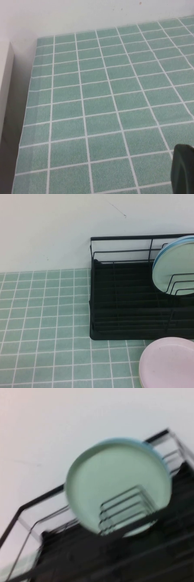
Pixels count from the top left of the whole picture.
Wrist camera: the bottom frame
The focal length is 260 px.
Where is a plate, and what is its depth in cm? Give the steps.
Location: (115, 479)
Edges: (69, 504), (163, 460)
Size in the image = sqrt((163 - 69)^2 + (504 - 460)^2) = 104 px
True size ≈ 19.2 cm
Depth = focal length * true size / size in the image = 260 * 19.2 / 104 = 48.0 cm
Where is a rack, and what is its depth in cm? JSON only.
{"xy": [102, 556], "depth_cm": 47.6}
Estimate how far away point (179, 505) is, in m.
0.306
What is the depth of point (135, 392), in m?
0.509
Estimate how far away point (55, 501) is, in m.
0.649
